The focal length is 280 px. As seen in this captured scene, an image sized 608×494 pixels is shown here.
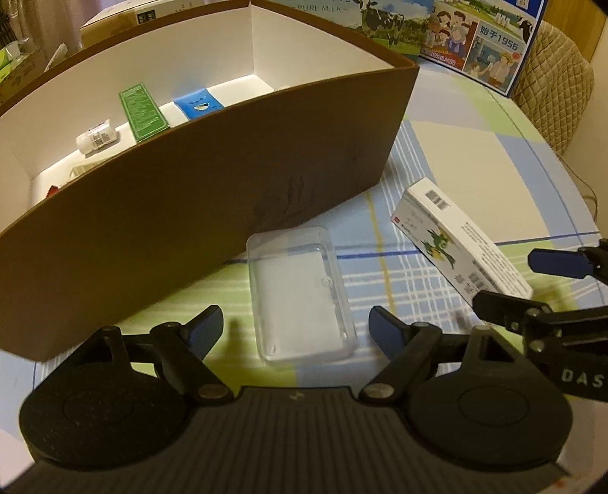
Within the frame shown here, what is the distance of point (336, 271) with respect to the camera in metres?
0.20

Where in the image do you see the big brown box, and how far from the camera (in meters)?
(213, 205), 0.144 meters

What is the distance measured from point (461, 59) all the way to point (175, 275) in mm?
566

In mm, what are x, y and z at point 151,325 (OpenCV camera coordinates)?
(-102, 59, 176)

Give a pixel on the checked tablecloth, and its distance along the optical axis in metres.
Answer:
(455, 159), 0.272 metres

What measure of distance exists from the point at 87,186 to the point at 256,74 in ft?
1.05

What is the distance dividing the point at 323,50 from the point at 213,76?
0.17 m

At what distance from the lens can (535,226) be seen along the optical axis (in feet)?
0.75

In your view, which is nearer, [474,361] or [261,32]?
[474,361]

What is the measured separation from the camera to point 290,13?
211 mm

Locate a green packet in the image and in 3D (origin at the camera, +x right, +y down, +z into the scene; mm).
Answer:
[141,112], at (-137, -114, 206)

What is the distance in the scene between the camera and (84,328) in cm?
15.0

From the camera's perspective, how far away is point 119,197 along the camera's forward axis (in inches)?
4.02

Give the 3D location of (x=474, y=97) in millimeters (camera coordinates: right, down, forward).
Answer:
(297, -241, 359)

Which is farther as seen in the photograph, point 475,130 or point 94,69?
point 475,130

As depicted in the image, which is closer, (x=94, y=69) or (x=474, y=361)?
(x=474, y=361)

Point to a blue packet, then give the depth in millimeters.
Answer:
[197,103], 291 millimeters

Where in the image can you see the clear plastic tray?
(300, 292)

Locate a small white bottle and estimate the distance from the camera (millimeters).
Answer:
(97,137), 246 millimeters

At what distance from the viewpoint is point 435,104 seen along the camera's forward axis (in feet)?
1.08

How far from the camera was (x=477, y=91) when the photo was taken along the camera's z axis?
1.224ft

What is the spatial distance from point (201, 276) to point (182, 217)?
73 mm

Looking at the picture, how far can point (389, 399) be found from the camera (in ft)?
0.18
